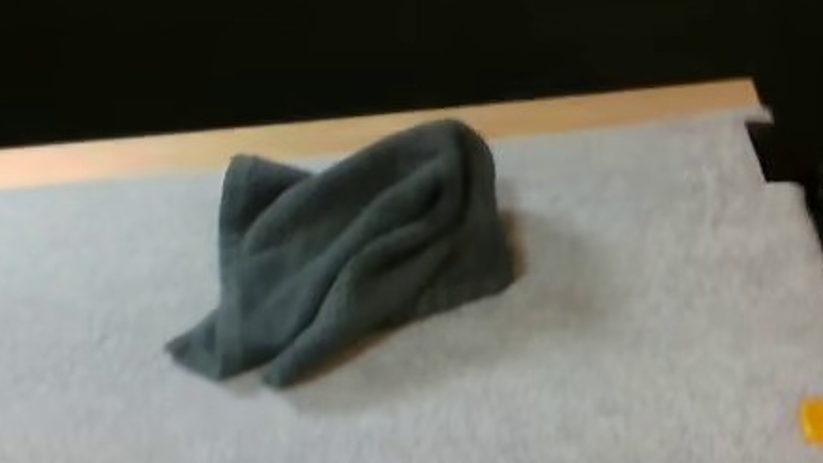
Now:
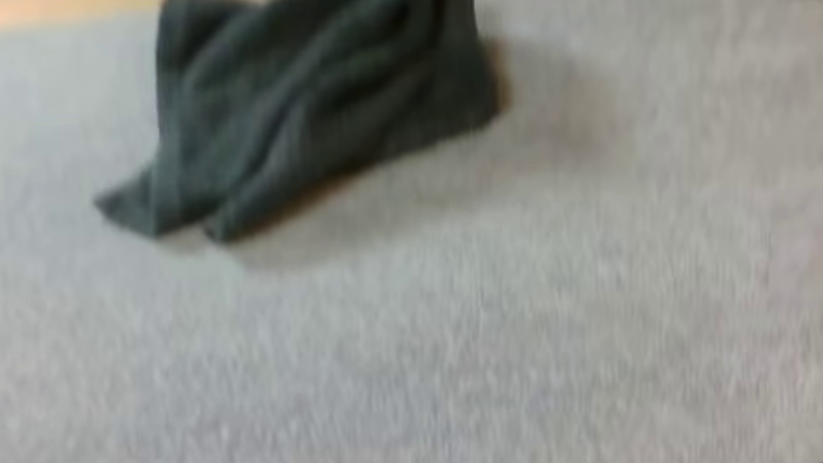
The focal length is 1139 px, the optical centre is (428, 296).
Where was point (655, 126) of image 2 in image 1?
[648, 298]
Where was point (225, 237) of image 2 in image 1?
[281, 383]
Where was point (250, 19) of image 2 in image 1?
[304, 192]
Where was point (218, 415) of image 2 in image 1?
out of view
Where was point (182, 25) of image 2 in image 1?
[244, 192]
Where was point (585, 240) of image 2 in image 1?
[588, 398]
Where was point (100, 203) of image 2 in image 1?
[170, 348]
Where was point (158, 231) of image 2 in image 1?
[222, 375]
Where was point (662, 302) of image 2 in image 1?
[653, 456]
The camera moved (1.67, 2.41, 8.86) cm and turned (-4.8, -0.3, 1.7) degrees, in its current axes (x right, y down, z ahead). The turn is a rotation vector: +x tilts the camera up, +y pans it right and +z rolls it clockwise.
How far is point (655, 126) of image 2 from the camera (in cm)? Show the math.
In image 1: (648, 298)
Lens distortion: small
With the camera's turn undone = (648, 298) rotated by (4.8, 0.3, -1.7) degrees = (654, 196)
Disparity in y = 196 - 126 = 70 px
Pixels from centre = 196 - 296 = -100 px
Depth = (focal length * move down - pixels from centre * move ahead) / disparity = (1139 * 2.41 - (-100) * 8.86) / 70 = (2744.99 - (-886)) / 70 = 3630.99 / 70 = 51.9 cm
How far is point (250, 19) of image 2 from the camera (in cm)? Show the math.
In image 1: (304, 192)
Lens distortion: small
With the camera's turn undone = (304, 192) rotated by (4.8, 0.3, -1.7) degrees = (304, 99)
Disparity in y = 99 - 19 = 80 px
Pixels from centre = 99 - 296 = -197 px
Depth = (focal length * move down - pixels from centre * move ahead) / disparity = (1139 * 2.41 - (-197) * 8.86) / 80 = (2744.99 - (-1745.42)) / 80 = 4490.41 / 80 = 56.1 cm
